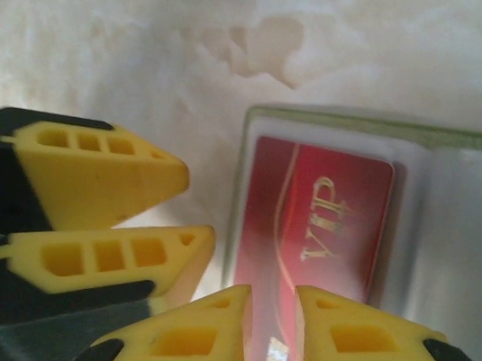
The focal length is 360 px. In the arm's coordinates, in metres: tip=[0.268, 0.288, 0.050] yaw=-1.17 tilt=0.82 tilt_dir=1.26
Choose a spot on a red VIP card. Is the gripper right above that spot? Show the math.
Red VIP card: at (317, 202)
Where the gripper would land: (330, 279)
Error right in the picture: about -0.006 m
Error up in the picture: about 0.025 m
Picture right, in the arm's axes = (cos(yaw), sin(yaw)) = (cos(-1.17), sin(-1.17)) = (0.390, -0.921)
Picture up, in the arm's axes = (-sin(yaw), cos(yaw)) = (0.921, 0.390)
Move = error right * picture right + error up * picture up = -0.006 * (0.390, -0.921) + 0.025 * (0.921, 0.390) = (0.021, 0.015) m
Goal = tip + move = (0.268, 0.288) + (0.021, 0.015) = (0.289, 0.303) m
Distance to move = sqrt(0.021^2 + 0.015^2) = 0.026 m
Lined up (within 0.02 m)? 0.026 >= 0.02, so no
